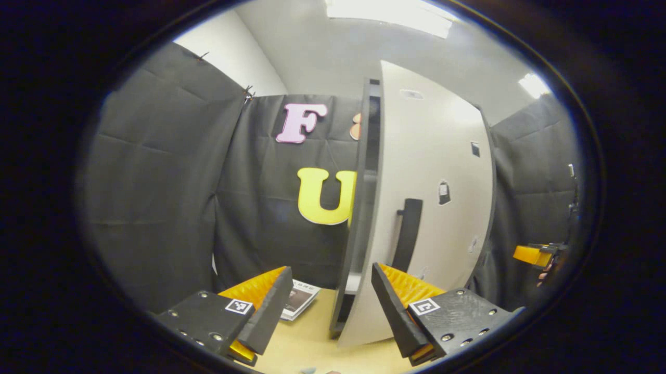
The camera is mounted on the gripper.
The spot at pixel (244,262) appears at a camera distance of 34 in.
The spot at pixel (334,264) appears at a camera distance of 34 in.
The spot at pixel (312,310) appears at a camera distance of 23 in.
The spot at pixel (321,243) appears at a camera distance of 34 in.
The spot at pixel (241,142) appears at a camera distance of 38 in.
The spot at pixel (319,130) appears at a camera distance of 39 in.
